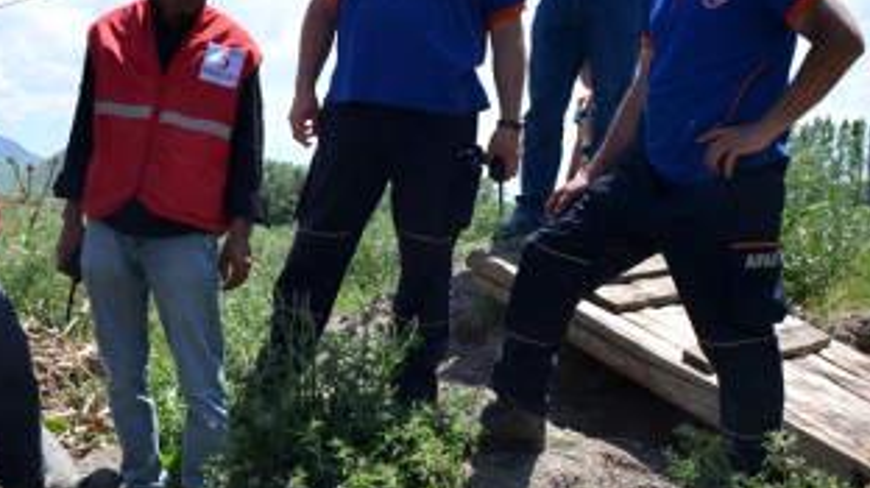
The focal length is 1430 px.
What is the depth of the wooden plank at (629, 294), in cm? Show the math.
Edge pixels: (595, 303), (676, 287)
Real size ≈ 36.6 cm
Size in the image = √((676 - 595)² + (303 - 287)²) = 83 px
Depth = focal length · real size / size in the image = 1430 · 36.6 / 83 = 630.6 cm
